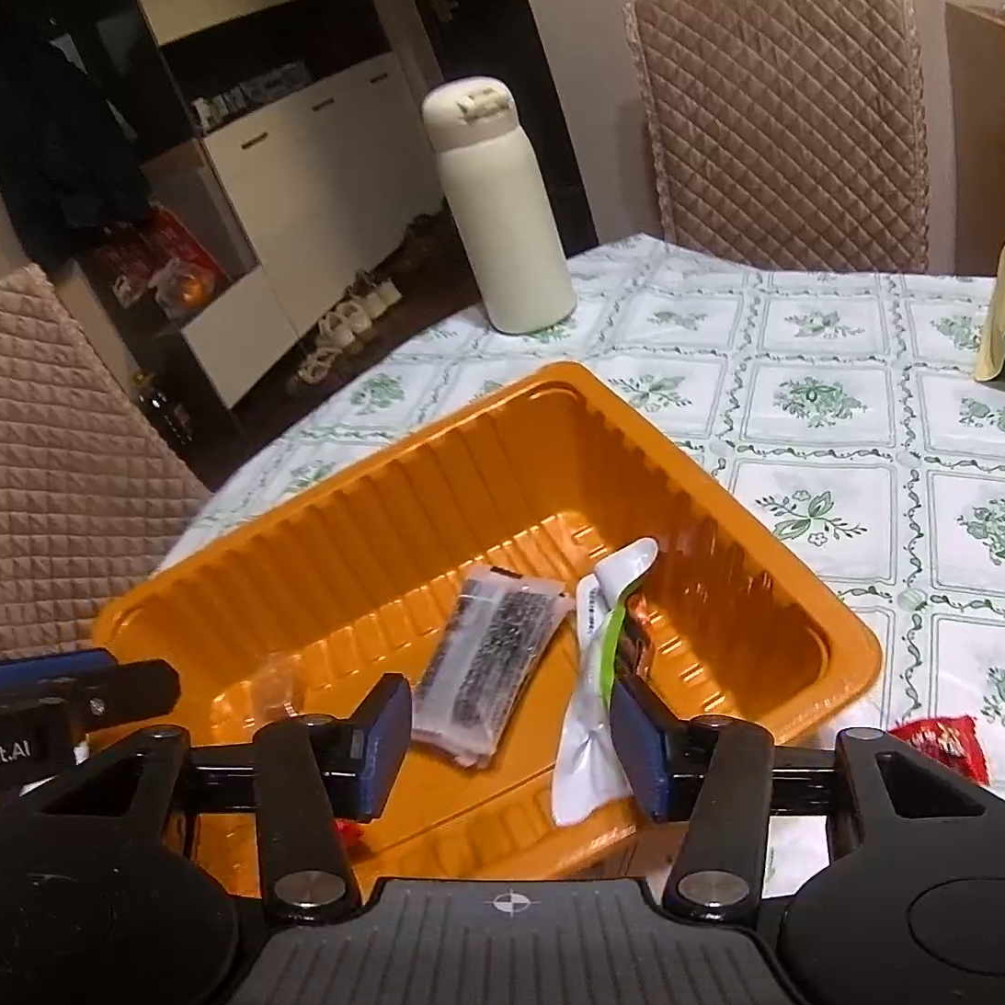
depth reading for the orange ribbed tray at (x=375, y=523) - 12.6 in.
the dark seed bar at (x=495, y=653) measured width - 1.5 in.
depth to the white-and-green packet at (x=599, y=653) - 9.9 in.
